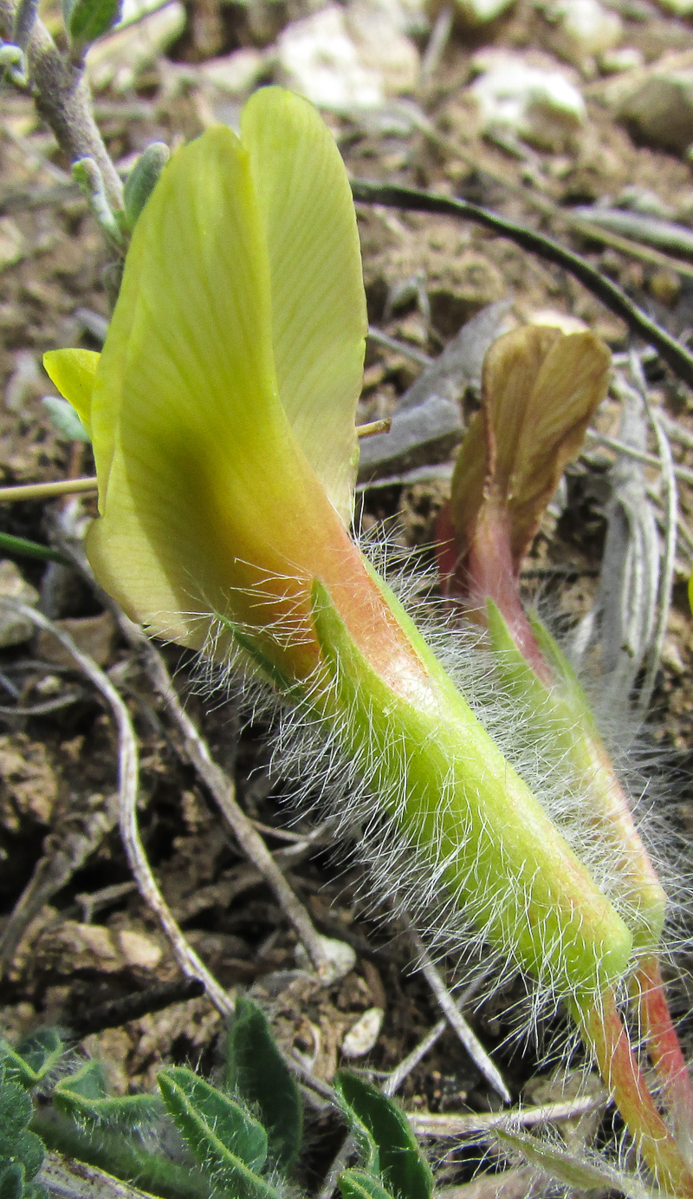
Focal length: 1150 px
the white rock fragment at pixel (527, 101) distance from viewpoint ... 7.6 cm.
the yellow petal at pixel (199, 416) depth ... 3.3 cm.
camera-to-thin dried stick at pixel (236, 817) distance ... 4.5 cm.
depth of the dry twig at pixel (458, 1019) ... 4.2 cm.
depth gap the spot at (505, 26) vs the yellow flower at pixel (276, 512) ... 4.6 cm.
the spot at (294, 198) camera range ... 3.3 cm.
